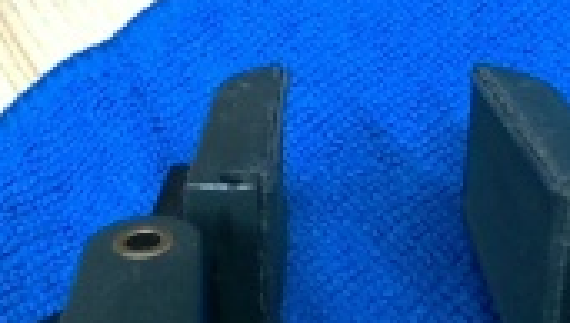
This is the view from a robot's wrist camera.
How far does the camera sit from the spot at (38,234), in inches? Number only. 3.9
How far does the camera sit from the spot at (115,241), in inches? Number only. 2.7
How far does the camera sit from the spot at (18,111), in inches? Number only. 5.1
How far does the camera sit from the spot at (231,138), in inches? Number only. 3.1
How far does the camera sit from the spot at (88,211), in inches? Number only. 3.9
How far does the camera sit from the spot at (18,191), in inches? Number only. 4.0
